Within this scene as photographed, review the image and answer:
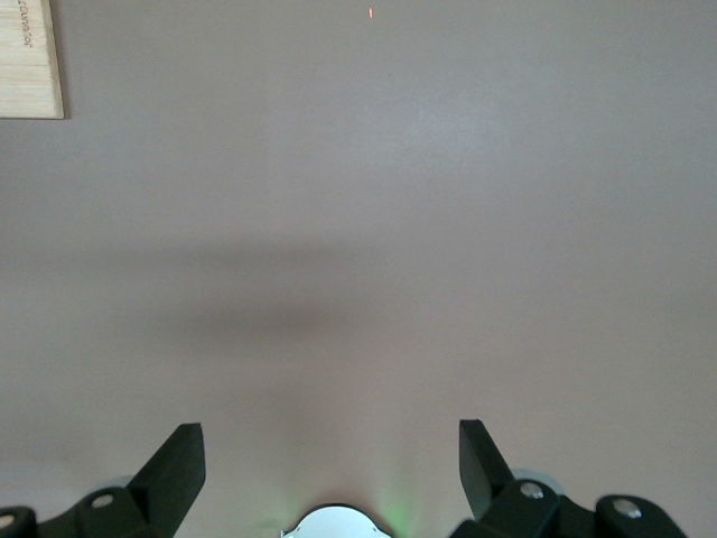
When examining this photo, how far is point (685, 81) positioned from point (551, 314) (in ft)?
1.163

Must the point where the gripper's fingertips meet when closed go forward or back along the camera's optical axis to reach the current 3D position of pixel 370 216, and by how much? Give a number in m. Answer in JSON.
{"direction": "forward", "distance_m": 0.446}

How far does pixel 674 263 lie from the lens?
0.620 meters

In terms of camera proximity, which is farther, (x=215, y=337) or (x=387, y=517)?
(x=387, y=517)

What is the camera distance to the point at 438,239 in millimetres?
616

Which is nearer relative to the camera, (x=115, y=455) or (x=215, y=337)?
(x=215, y=337)

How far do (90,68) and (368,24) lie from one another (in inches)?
14.68

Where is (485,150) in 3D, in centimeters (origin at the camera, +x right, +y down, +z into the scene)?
(16.9, -16.4, 58.9)

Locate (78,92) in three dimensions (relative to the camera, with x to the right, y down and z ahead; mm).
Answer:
(-379, -240, 576)

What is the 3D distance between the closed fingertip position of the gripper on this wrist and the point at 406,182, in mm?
478

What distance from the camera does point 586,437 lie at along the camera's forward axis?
2.231 feet

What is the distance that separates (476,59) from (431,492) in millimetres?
655

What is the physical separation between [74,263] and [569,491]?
847 millimetres

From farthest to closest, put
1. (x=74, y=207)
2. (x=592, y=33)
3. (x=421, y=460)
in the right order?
(x=421, y=460), (x=74, y=207), (x=592, y=33)

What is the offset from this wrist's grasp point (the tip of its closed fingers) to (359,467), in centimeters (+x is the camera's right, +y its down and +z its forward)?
(0.7, 25.8, 53.2)

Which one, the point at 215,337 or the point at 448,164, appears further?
the point at 215,337

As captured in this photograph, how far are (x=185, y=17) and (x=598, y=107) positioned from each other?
21.96 inches

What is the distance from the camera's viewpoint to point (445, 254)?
0.621 m

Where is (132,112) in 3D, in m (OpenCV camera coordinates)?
(-0.309, -0.214, 0.582)

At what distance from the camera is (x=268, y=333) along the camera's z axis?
648mm

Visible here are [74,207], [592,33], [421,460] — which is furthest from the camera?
[421,460]

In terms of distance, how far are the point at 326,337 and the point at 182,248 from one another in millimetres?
246

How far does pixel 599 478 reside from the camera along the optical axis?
695mm

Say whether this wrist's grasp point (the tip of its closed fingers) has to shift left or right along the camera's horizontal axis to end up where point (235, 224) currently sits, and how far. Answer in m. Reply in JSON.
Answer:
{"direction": "left", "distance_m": 0.167}

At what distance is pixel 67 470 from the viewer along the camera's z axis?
0.699 metres

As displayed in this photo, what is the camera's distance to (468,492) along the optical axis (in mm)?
138

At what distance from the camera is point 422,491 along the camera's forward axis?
704mm
